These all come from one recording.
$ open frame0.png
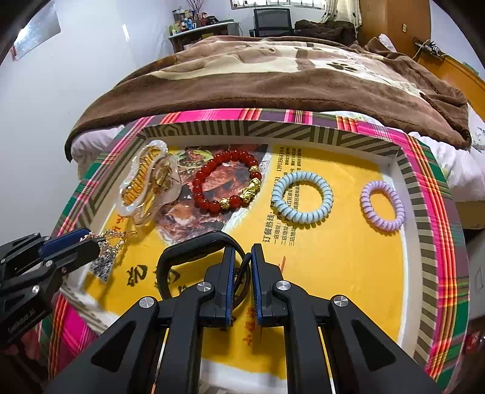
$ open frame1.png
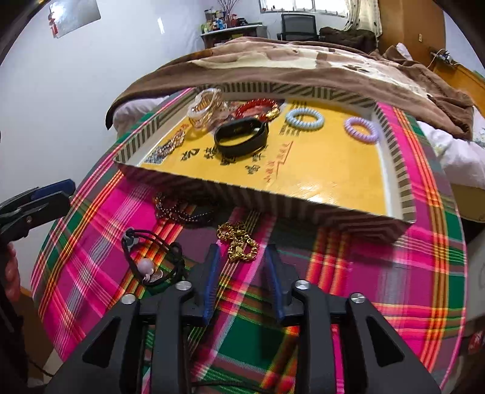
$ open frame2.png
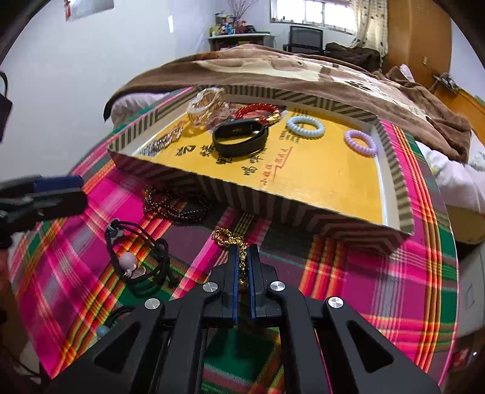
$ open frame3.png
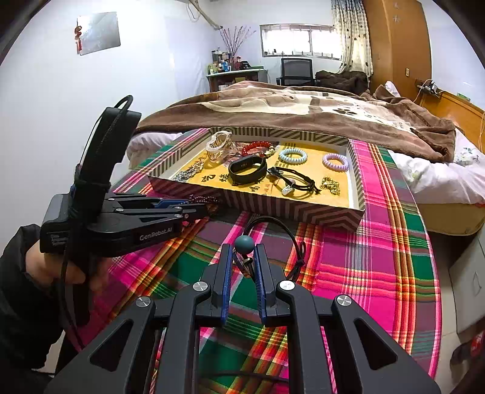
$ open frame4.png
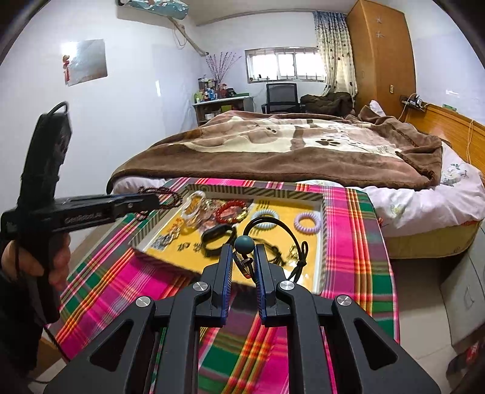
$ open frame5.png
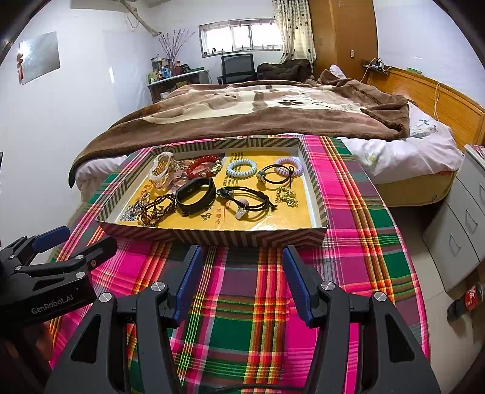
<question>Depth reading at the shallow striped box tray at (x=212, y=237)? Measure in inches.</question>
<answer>~8.0 inches</answer>
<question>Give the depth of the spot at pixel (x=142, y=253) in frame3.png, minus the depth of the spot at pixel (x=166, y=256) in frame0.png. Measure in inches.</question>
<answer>3.6 inches</answer>
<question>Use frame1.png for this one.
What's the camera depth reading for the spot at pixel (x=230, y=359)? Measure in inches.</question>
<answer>~3.7 inches</answer>
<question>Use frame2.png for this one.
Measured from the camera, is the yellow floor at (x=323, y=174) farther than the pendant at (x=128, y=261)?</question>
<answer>yes</answer>
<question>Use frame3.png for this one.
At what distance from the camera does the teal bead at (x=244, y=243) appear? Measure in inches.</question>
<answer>~4.6 inches</answer>
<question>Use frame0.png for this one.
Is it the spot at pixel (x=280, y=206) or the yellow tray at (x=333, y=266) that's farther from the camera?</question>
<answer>the spot at pixel (x=280, y=206)</answer>
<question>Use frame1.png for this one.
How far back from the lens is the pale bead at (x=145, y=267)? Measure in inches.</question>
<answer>~5.2 inches</answer>
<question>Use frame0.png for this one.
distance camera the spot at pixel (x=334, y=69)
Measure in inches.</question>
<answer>~20.5 inches</answer>
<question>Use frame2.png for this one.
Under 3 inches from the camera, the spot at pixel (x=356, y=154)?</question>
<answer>no</answer>
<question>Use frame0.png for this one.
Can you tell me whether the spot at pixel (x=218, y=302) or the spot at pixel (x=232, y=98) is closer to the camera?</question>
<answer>the spot at pixel (x=218, y=302)</answer>
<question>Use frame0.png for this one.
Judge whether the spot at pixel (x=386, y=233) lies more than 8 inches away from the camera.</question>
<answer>no</answer>
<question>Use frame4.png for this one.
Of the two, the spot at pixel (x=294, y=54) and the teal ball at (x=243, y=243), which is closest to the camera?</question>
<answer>the teal ball at (x=243, y=243)</answer>
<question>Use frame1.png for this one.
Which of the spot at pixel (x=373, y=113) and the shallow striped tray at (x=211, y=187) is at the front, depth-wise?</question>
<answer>the shallow striped tray at (x=211, y=187)</answer>
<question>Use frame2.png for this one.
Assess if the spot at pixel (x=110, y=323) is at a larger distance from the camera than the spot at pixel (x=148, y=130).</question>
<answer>no</answer>
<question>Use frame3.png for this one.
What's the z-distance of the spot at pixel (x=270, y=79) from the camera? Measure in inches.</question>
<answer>~86.8 inches</answer>
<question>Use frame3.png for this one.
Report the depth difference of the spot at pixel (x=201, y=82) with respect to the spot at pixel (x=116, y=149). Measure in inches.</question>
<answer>~74.8 inches</answer>
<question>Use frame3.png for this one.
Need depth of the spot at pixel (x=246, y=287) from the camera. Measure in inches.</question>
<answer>~6.5 inches</answer>
